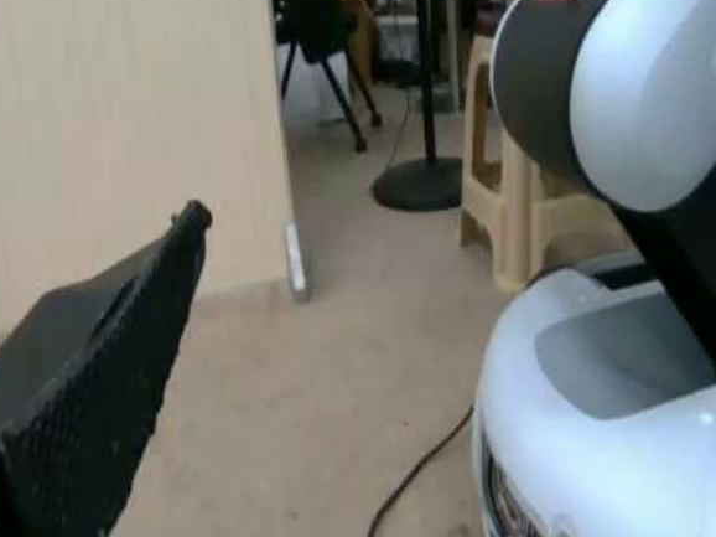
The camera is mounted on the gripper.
what depth is the spot at pixel x=252, y=324 at
Round it.
1.3 meters
When you look at this photo, can you tell me which of the two, the spot at pixel x=580, y=91 or the spot at pixel x=502, y=285, is positioned farther away from the camera that took it?
the spot at pixel x=502, y=285
What's the range from the camera to the spot at pixel x=305, y=417? Round it.
1.0 meters
From the camera's point of view, is the spot at pixel x=299, y=15 more than 1 meter away?
yes
Which is more close to camera, the spot at pixel x=304, y=48 or the spot at pixel x=514, y=53?
the spot at pixel x=514, y=53
I want to know how far the spot at pixel x=299, y=15 is from the spot at pixel x=252, y=324. Round it.
1.2 meters
In three-dimensional space, how far apart are the spot at pixel x=502, y=285 and the spot at pixel x=305, y=417? Round it.
0.5 meters
